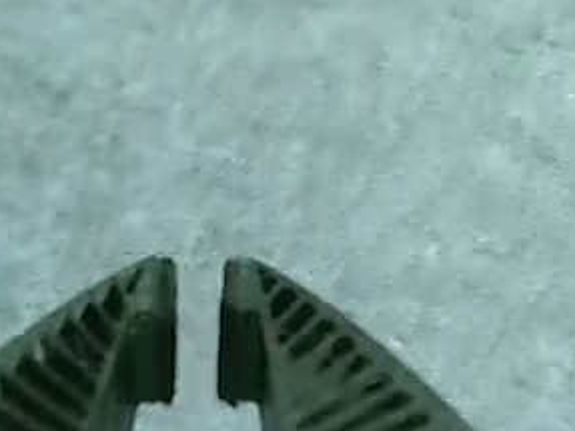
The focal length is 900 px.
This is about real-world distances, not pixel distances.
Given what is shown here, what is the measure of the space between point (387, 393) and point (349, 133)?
0.137m

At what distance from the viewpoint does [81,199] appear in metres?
0.204

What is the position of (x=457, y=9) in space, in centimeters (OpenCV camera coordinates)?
(4.8, -5.8, 25.3)

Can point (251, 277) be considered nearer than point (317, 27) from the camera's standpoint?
Yes

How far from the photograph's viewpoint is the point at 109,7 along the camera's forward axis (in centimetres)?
21.8

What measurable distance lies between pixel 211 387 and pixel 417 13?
4.59 inches

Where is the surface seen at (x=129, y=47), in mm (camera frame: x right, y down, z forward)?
(-39, -41, 217)

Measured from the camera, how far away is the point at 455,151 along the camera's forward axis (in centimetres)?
23.8

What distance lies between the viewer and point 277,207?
0.718 ft

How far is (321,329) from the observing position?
0.110 meters

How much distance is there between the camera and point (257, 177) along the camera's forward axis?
0.718 feet

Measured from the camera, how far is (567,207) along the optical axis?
24.5 cm

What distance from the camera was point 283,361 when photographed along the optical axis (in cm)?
10.4

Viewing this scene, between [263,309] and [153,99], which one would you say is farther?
[153,99]

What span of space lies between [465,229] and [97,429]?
0.494 feet

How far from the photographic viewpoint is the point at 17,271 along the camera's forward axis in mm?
196

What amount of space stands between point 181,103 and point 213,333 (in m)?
0.055

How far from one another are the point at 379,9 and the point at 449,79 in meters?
0.027

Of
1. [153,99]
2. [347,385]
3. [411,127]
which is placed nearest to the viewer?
[347,385]

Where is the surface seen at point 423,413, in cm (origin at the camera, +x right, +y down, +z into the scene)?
(1.4, 2.0, 9.7)

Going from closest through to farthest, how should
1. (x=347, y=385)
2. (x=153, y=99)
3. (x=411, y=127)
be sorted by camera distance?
1. (x=347, y=385)
2. (x=153, y=99)
3. (x=411, y=127)

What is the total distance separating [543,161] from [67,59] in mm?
129

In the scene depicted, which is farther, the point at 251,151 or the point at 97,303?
the point at 251,151
